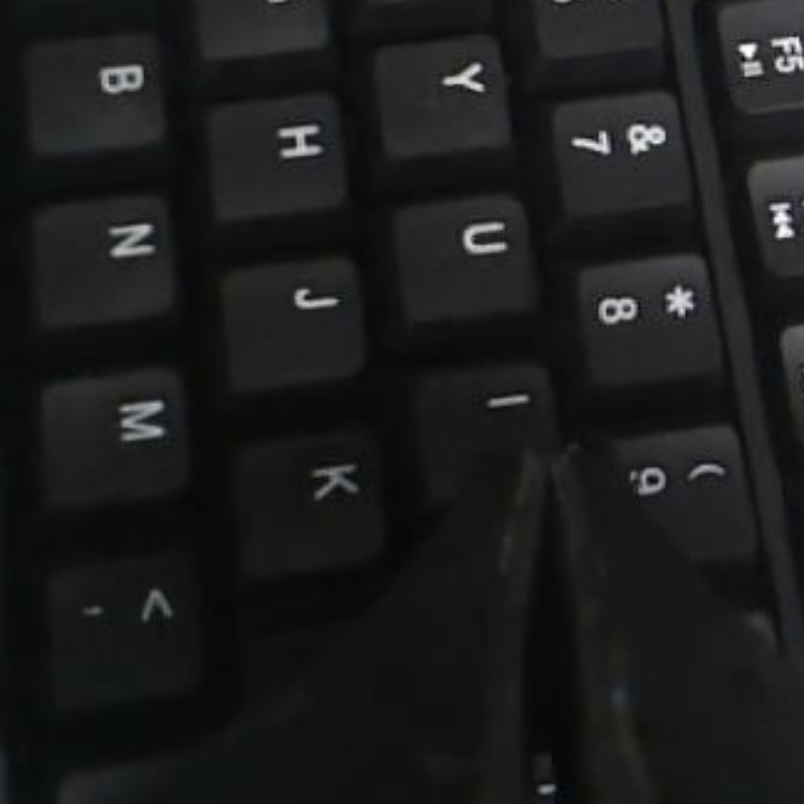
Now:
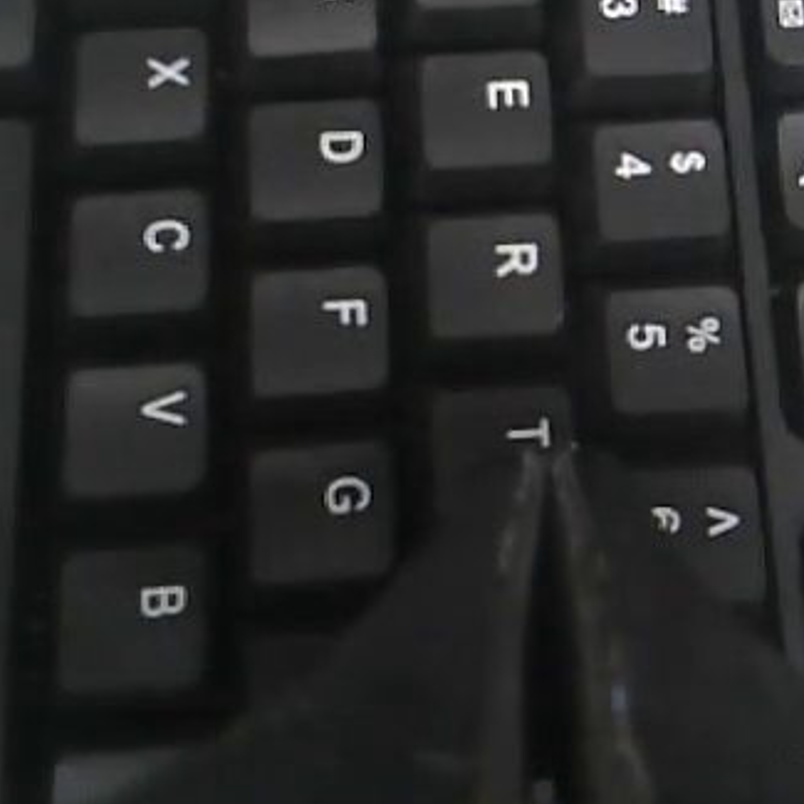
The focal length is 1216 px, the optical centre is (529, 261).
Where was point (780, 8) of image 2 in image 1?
out of view
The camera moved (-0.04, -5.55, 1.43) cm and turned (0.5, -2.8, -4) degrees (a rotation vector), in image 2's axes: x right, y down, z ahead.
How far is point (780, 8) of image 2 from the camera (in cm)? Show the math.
Same point in image 1: out of view, so can't triangulate
Depth by eye ≈ 13.8 cm
